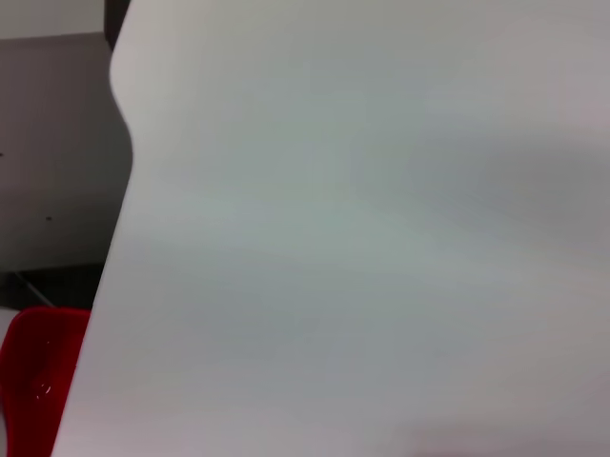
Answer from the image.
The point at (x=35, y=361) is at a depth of 71 centimetres.
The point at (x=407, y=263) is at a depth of 24 centimetres.
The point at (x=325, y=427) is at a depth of 21 centimetres.
